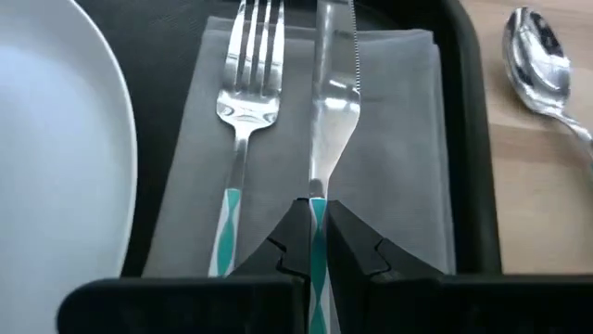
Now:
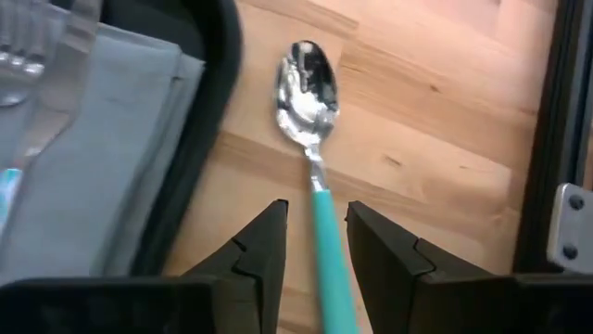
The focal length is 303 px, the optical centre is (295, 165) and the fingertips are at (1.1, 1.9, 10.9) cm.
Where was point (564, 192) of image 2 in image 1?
out of view
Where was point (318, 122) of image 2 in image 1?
[564, 87]
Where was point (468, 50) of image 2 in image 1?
out of view
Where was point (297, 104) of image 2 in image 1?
[537, 71]
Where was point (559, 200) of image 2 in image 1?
out of view
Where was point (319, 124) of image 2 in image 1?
[565, 88]
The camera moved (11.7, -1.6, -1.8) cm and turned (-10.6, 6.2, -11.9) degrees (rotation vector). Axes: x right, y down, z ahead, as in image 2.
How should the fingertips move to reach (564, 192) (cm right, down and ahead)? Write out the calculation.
Same point in image 1: out of view, so can't triangulate
Depth by eye ≈ 18.2 cm
Right of the camera ≈ 16.4 cm
Down from the camera ≈ 1.7 cm
Offset = (right, down, depth) - fingertips = (16.4, 1.7, 18.2) - (1.1, 1.9, 10.9) = (15.3, -0.2, 7.3) cm
Is that point where the fingertips would close? no
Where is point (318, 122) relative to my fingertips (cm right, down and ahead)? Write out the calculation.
Same point in image 1: (564, 87)
Lens distortion: small
Corrected for the turn = (564, 87) rotated by (10.6, -6.2, 11.9) degrees = (536, 87)
Disparity in x = 536 - 318 = 218 px
Pixels from centre = 536 - 295 = 241 px
Depth = (focal length · move right - pixels from centre · move ahead) / disparity = (303 · 11.7 - 241 · (-1.8)) / 218 = (3545.1 - (-433.8)) / 218 = 3978.9 / 218 = 18.3 cm
Right of the camera = (x - centre x) · depth / focal length = (318 - 295) · 18.3 / 303 = 1.4 cm
Down from the camera = (y - centre y) · depth / focal length = (122 - 165) · 18.3 / 303 = -2.6 cm
Offset = (right, down, depth) - fingertips = (1.4, -2.6, 18.3) - (1.1, 1.9, 10.9) = (0.3, -4.5, 7.4) cm
Is that point where the fingertips would close? no
